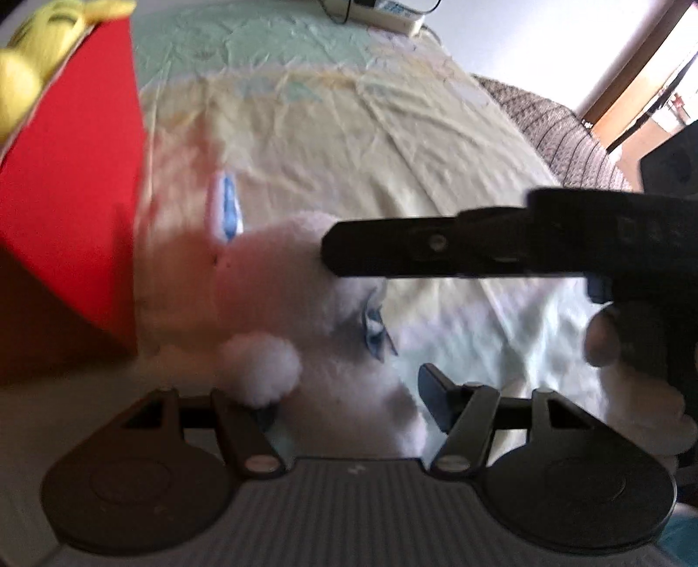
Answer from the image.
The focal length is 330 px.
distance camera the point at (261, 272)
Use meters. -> 0.12 m
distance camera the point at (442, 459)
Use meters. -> 0.06 m
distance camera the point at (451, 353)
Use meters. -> 0.19 m
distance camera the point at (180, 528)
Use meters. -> 0.04 m
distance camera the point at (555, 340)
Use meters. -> 0.21 m
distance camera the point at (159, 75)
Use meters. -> 0.24 m
